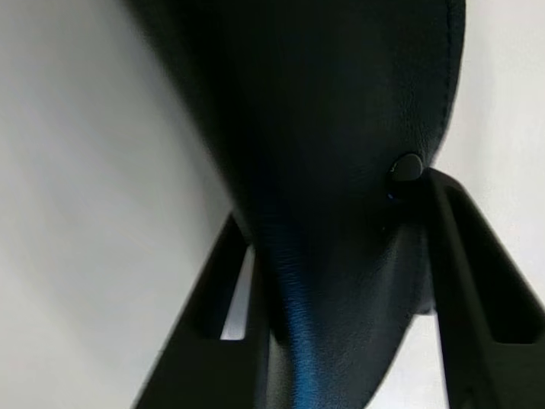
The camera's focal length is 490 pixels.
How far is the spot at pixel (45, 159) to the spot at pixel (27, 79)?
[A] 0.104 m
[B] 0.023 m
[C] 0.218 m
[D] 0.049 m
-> B
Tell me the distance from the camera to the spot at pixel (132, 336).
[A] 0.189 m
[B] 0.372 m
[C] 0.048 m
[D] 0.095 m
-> A
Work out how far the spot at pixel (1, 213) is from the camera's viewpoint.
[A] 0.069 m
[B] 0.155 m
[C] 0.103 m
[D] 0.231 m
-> B
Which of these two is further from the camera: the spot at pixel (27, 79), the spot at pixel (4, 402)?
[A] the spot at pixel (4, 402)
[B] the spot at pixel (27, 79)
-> A
